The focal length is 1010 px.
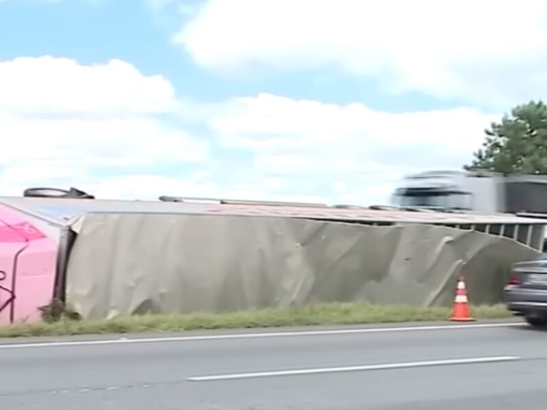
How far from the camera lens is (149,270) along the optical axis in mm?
17056

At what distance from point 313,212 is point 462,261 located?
317 cm

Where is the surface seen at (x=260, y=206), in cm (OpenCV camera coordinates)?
(-30, 2, 2294)

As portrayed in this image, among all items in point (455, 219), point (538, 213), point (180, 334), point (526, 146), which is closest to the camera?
point (180, 334)

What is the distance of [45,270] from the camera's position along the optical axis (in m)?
16.4

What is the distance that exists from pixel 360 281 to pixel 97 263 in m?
5.46

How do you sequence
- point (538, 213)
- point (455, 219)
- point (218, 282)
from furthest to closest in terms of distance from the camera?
point (538, 213)
point (455, 219)
point (218, 282)

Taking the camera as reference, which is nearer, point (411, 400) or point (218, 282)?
point (411, 400)

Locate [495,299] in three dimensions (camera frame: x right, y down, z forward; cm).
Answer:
(458, 195, 2107)

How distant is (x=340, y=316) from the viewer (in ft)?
58.2

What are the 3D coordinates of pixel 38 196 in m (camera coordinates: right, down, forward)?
(-4.74, -0.17, 20.15)

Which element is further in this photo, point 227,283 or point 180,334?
point 227,283

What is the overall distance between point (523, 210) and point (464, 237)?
29.4ft

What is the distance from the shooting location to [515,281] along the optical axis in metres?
16.6

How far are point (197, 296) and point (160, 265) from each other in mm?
898

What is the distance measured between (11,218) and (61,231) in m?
1.04

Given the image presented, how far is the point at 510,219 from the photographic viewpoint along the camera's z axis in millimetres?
23538

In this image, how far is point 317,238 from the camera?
18.9m

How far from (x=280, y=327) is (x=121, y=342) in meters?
3.33

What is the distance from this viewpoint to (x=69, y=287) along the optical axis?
53.8 ft

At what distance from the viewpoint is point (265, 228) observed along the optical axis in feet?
60.1

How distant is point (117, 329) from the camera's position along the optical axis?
50.9 feet

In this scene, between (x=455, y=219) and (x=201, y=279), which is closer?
(x=201, y=279)
